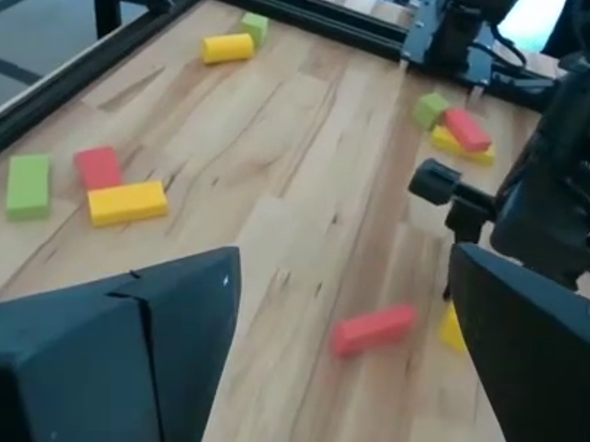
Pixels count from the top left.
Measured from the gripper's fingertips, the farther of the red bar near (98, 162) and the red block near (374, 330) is the red bar.
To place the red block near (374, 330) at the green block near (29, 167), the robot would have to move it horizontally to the left in the image.
